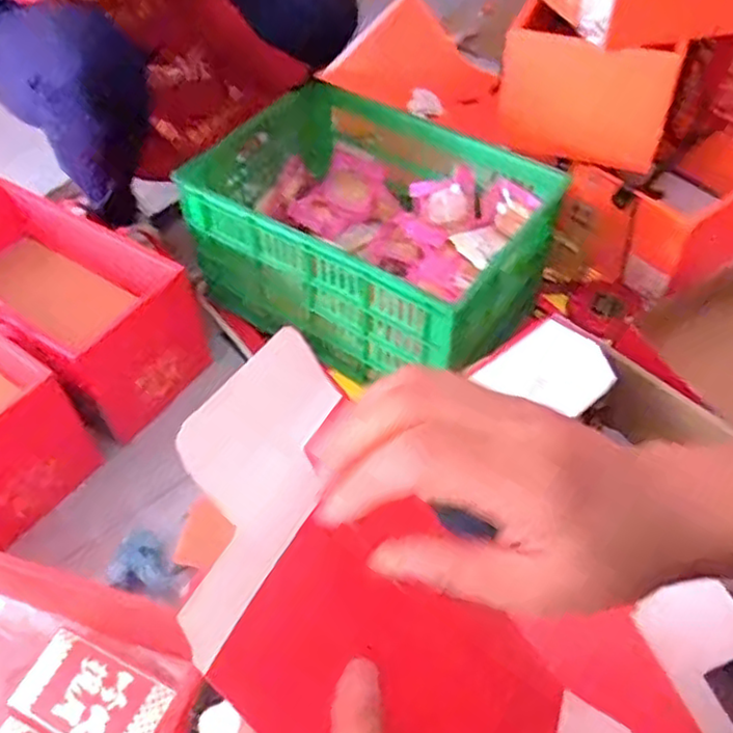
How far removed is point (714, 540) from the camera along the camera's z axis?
239 mm

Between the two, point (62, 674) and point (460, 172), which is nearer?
point (62, 674)

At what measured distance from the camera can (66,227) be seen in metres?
1.09

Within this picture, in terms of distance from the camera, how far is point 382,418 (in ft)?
0.77

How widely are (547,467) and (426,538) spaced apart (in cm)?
4.7

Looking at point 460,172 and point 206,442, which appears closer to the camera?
point 206,442

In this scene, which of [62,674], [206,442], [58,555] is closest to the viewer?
[206,442]

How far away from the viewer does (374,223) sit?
4.090 feet

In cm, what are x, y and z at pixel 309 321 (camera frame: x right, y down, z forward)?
(-8.7, -7.0, 108.1)

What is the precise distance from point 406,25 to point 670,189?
812 millimetres

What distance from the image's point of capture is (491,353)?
89.9cm

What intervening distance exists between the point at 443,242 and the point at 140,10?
0.57 metres

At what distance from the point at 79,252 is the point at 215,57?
380 mm

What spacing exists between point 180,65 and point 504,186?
0.54 m

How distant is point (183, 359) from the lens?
1.07 meters

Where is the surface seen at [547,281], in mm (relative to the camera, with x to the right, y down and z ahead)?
(326, -152, 1262)

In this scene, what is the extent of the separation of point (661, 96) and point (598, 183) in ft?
0.61

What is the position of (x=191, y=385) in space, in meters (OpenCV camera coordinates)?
(-0.270, 0.030, 1.081)

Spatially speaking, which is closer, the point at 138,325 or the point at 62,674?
the point at 62,674

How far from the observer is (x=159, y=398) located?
104.3 centimetres

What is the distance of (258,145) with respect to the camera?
118.9 centimetres

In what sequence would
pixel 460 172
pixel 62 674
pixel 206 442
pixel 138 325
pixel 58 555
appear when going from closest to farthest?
1. pixel 206 442
2. pixel 62 674
3. pixel 58 555
4. pixel 138 325
5. pixel 460 172

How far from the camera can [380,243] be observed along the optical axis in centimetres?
123.0
